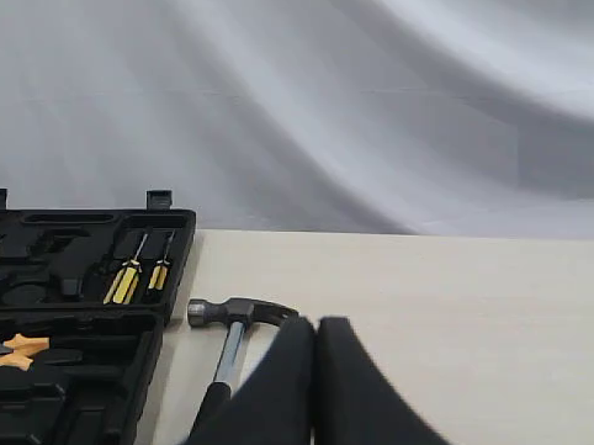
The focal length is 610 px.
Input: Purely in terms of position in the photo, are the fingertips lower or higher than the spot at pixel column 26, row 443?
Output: The fingertips are higher in the photo.
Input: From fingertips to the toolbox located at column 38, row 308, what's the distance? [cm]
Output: It measures 43.7 cm.
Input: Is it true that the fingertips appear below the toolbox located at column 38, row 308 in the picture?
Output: Yes.
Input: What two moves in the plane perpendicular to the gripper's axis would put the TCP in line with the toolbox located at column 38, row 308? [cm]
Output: It's 21.1 cm left and 17.6 cm down in the gripper's frame.
